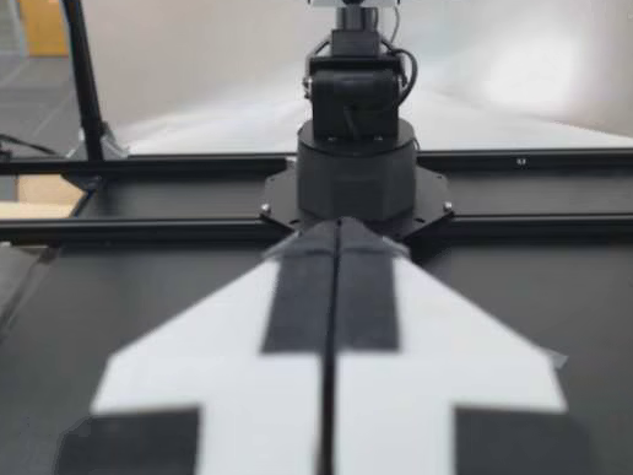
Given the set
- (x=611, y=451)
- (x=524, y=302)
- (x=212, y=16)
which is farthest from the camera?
(x=212, y=16)

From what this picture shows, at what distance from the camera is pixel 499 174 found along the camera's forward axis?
100.1cm

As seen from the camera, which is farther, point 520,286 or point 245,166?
point 245,166

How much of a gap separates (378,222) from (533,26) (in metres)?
0.40

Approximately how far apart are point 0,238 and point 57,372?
284 mm

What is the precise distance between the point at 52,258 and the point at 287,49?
40.8 centimetres

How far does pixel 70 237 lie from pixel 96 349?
0.23m

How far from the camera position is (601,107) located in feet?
3.45

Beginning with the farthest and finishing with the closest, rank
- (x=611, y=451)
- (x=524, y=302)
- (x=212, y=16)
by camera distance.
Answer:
(x=212, y=16) → (x=524, y=302) → (x=611, y=451)

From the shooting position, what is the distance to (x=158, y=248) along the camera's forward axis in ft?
2.84

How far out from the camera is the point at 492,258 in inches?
32.03

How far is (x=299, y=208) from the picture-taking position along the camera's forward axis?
863 millimetres

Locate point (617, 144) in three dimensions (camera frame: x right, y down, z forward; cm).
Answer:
(40.1, -12.4, 103.6)

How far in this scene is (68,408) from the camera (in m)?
0.62

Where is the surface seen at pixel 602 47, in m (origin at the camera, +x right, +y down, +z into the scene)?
(0.372, -0.247, 1.012)

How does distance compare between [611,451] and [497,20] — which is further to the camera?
[497,20]

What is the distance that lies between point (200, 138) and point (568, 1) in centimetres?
51.4

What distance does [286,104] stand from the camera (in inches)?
42.31

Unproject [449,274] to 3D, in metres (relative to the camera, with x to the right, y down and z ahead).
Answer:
(0.134, 0.037, 0.787)

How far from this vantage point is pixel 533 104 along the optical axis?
3.468ft

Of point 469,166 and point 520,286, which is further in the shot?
point 469,166

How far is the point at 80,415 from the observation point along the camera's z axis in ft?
2.04

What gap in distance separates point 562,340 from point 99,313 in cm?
42.8
